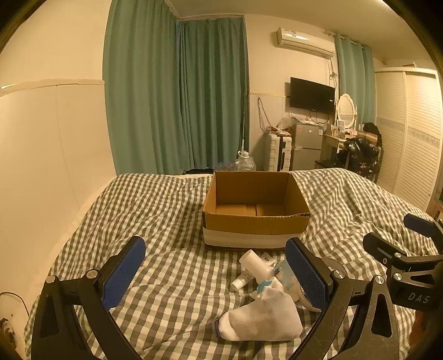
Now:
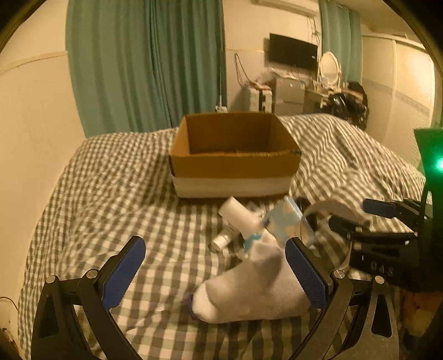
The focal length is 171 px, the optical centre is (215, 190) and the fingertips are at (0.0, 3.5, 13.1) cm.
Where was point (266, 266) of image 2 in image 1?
[272, 302]
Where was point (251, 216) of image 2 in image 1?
[264, 265]
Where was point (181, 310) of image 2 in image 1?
[205, 331]
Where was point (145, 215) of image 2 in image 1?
[178, 257]
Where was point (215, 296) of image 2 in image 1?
[235, 321]
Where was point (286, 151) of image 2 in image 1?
[297, 214]
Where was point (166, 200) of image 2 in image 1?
[194, 246]
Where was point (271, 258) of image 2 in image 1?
[276, 297]
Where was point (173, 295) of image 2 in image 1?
[200, 320]
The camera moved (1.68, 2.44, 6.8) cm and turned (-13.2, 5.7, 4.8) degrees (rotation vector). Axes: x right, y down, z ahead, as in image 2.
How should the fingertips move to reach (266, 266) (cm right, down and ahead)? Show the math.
In image 1: (272, 302)
Lens distortion: too large to triangulate
Depth: about 11.7 cm
Right of the camera: about 3.9 cm
Down from the camera: about 5.8 cm
From the fingertips = (right, down, depth) - fingertips = (3.9, 5.8, 11.7) - (0.0, 3.5, 13.1) = (3.9, 2.3, -1.4) cm
Is that point where the fingertips would close? no
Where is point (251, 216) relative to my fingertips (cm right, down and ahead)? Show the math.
In image 1: (264, 265)
Lens distortion: too large to triangulate
Depth: about 25.2 cm
Right of the camera: about 5.4 cm
Down from the camera: about 4.0 cm
From the fingertips = (right, down, depth) - fingertips = (5.4, 4.0, 25.2) - (0.0, 3.5, 13.1) = (5.4, 0.5, 12.1) cm
Is that point where the fingertips would close? no
